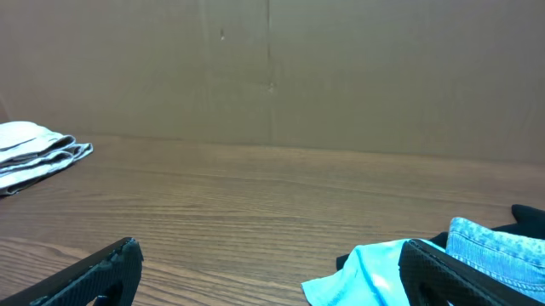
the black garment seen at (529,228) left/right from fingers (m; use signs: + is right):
0.343
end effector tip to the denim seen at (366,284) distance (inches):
9.1
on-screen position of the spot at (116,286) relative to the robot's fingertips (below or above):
below
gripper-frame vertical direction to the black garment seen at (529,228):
down
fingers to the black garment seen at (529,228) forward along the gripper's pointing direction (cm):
22.0
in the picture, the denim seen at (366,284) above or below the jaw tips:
below
